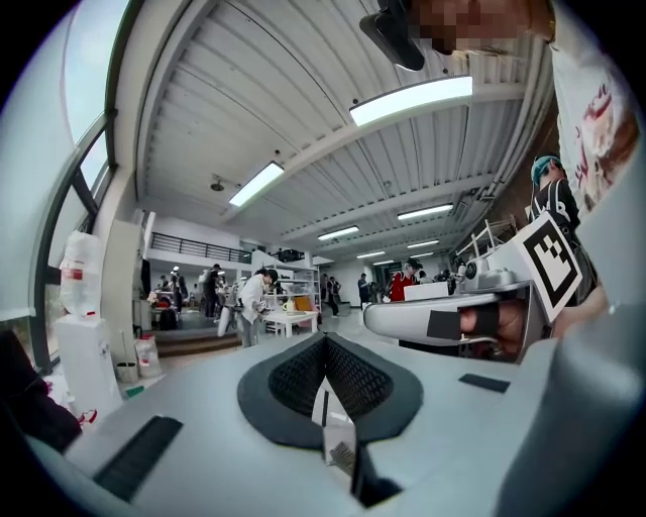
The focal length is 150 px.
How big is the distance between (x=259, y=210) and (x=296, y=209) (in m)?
0.85

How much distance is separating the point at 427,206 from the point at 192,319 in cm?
718.6

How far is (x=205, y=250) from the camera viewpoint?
7335 mm

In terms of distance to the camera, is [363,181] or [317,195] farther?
[317,195]

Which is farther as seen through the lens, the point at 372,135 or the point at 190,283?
the point at 190,283

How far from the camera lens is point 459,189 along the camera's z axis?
7.439 feet

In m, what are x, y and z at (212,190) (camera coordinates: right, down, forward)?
(-2.103, -1.256, 2.361)

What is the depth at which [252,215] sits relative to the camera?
11.469 ft

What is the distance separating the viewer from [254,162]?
6.327 feet

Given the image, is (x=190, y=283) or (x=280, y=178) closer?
(x=280, y=178)

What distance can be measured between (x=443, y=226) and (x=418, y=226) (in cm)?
108.8

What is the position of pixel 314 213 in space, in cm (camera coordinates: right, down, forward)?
(-23.4, -107.0, 367.3)

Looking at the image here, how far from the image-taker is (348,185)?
2.68 meters

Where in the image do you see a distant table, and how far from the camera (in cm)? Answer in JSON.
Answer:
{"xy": [287, 321], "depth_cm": 177.3}

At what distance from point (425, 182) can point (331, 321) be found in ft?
15.86

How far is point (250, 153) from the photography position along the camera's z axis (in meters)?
1.77

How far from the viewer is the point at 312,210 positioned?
11.561 ft

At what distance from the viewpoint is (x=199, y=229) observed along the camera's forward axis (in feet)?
23.23
